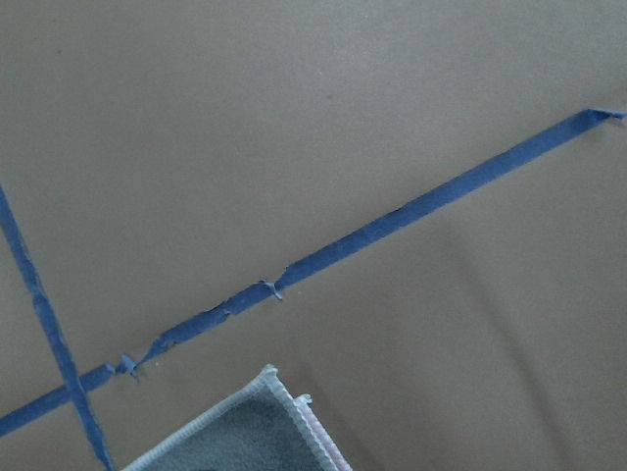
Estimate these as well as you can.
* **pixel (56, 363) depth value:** 0.261 m.
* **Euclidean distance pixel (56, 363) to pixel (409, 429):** 0.201 m.
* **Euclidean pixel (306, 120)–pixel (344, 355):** 0.127 m.
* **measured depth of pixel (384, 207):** 0.236 m.
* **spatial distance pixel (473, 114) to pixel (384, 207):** 0.065 m.
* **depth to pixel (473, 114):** 0.231 m.
